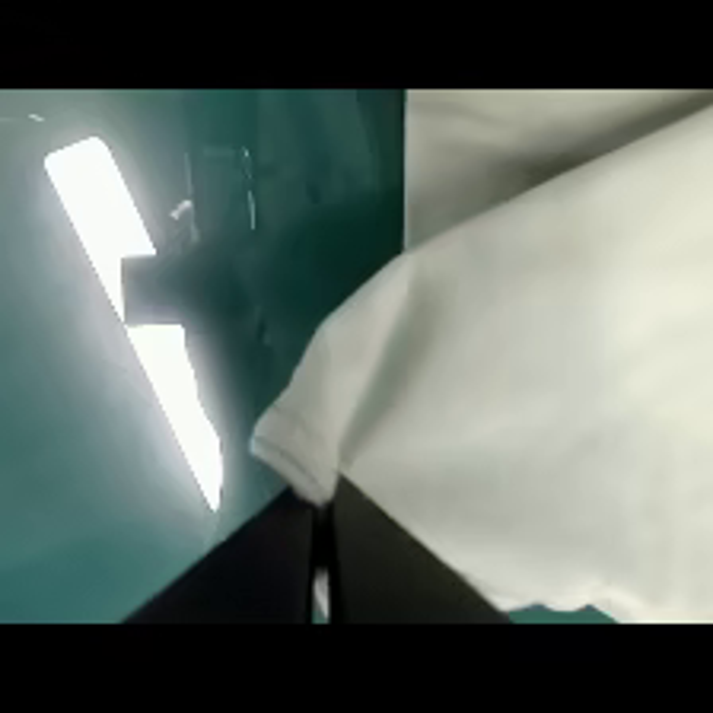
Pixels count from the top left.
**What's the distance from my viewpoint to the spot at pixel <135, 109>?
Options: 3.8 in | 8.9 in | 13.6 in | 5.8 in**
8.9 in

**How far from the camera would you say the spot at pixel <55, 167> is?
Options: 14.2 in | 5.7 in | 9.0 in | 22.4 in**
9.0 in

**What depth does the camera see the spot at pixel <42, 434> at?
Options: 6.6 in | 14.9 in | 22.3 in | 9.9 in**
9.9 in

